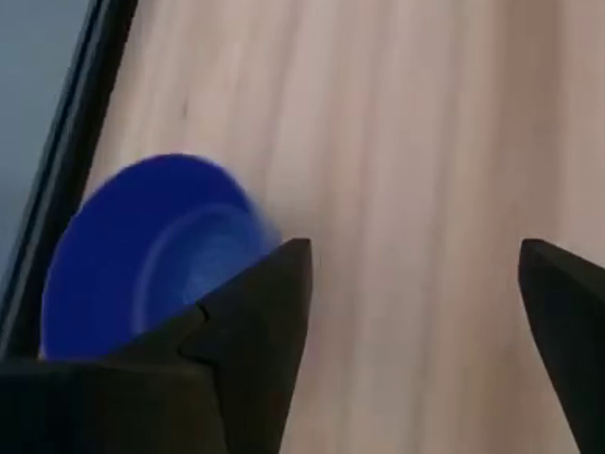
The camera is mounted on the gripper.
from the fingertips, is the bowl @ (144, 267) under 10 cm away
Yes or no? -> no
